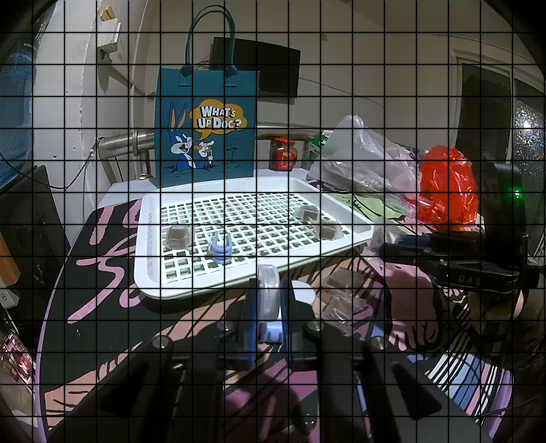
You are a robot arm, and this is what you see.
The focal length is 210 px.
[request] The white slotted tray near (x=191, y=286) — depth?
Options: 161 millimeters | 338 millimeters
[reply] 161 millimeters
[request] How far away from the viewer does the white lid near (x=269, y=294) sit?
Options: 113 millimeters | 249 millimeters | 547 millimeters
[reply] 113 millimeters
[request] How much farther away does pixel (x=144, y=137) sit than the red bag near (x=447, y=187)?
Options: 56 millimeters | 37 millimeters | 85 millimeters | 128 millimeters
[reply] 85 millimeters
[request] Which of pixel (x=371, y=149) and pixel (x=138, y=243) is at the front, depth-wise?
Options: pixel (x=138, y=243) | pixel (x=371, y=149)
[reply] pixel (x=138, y=243)
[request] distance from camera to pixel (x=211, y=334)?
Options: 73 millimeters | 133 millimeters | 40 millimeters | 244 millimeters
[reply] 73 millimeters
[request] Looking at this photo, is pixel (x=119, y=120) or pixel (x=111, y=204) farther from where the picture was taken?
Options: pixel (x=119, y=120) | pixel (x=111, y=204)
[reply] pixel (x=119, y=120)
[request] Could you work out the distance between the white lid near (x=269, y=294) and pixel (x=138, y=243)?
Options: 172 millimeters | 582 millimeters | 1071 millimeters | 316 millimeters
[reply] 172 millimeters
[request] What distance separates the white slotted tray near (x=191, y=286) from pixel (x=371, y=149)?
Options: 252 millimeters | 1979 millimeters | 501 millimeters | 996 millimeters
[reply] 501 millimeters
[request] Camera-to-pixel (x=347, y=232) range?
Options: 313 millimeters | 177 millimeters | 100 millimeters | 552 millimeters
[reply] 313 millimeters
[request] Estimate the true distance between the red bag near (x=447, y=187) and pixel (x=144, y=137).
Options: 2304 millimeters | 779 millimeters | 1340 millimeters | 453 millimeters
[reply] 779 millimeters
